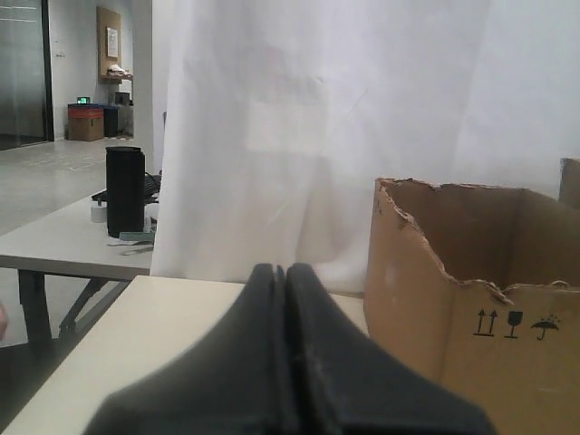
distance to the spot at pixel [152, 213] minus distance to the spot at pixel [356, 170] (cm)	40.3
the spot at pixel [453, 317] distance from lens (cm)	31.6
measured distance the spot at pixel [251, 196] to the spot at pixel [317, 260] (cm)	15.0
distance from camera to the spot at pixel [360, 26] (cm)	63.6
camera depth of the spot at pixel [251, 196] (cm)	69.6
